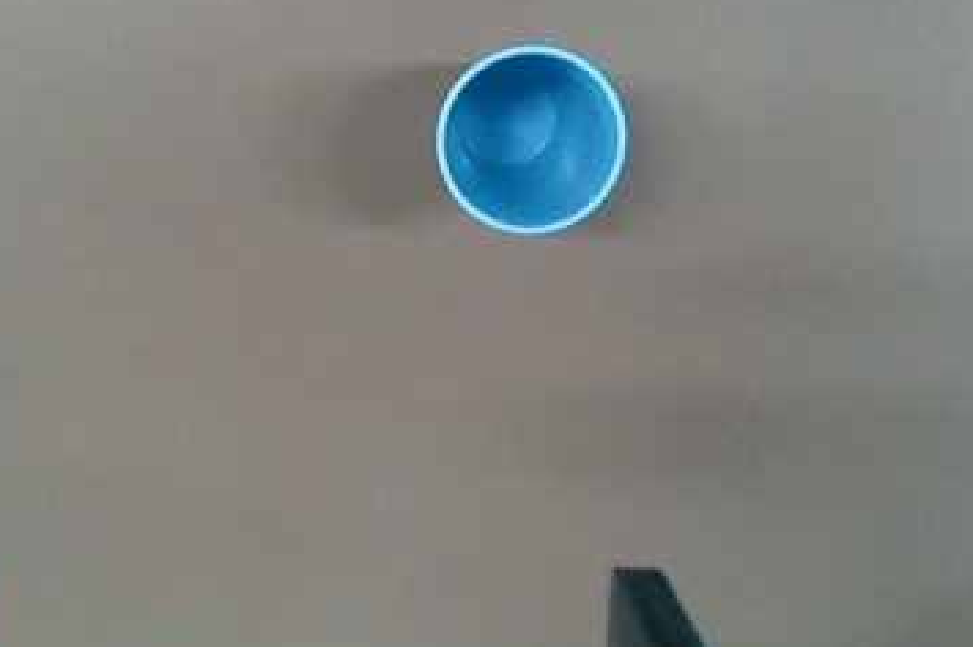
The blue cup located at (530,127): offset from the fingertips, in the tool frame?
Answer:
9.2 centimeters to the right, 5.6 centimeters up, 38.4 centimeters forward.
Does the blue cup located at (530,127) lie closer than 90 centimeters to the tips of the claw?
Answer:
Yes.
